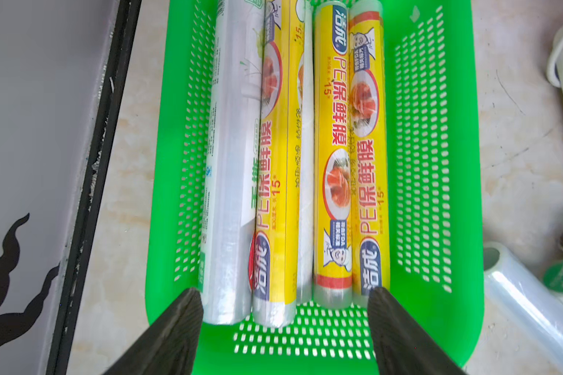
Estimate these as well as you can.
Question: how far is the hand from the green basket located at (x=427, y=143) at the finger tips
Use inches. Digits only.
Answer: 8.3

